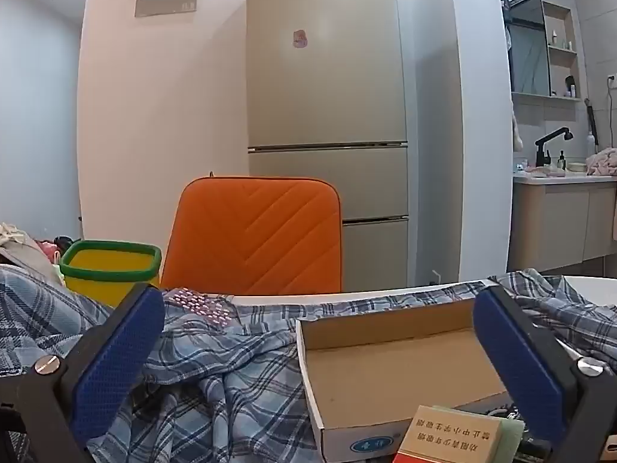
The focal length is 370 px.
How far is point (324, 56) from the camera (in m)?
1.138
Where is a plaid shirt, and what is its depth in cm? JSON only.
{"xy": [235, 429], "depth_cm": 23.2}
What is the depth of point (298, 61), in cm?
113.0
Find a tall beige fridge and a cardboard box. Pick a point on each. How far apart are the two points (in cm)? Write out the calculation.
Tall beige fridge: at (325, 70), depth ≈ 114.2 cm
Cardboard box: at (369, 370), depth ≈ 33.9 cm
Offset across the image ≈ 54.4 cm
Depth offset = 114.2 - 33.9 = 80.3 cm
Distance = √(offset across the image² + depth offset²) = √(54.4² + 80.3²) = 97.0 cm
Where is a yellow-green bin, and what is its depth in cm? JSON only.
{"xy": [89, 259], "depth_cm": 44.3}
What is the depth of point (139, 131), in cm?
157.7
